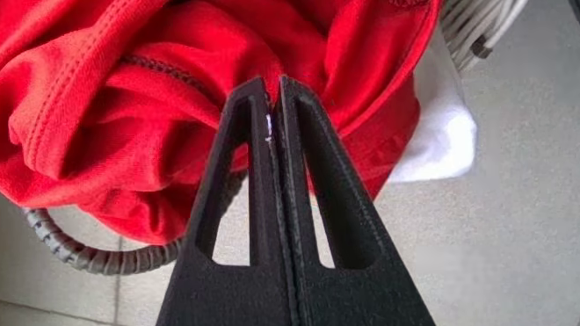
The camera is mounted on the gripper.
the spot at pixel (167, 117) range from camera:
7.9 inches
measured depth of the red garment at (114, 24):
7.3 inches
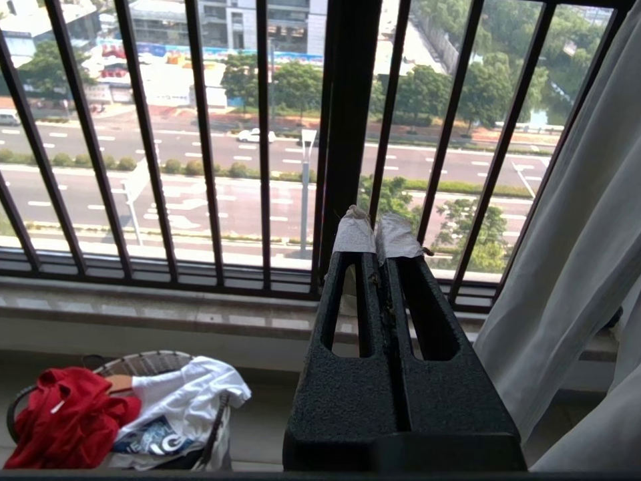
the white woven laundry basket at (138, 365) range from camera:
39.6 inches
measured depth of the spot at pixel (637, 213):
16.5 inches
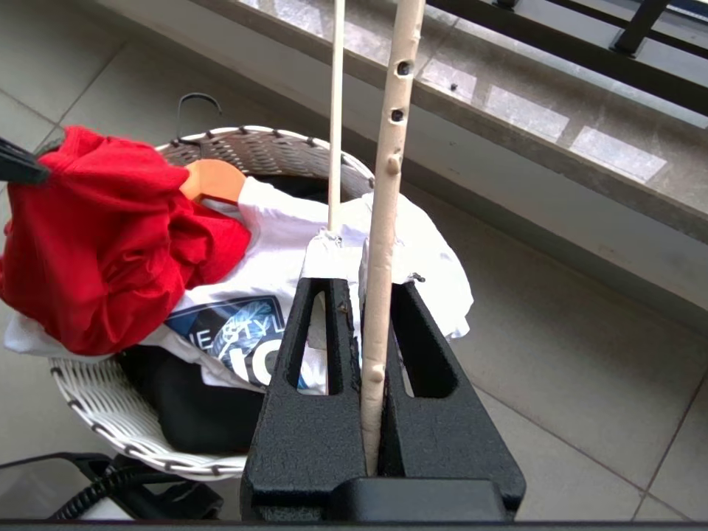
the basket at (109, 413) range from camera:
17.9 inches
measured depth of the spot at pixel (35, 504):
18.9 inches
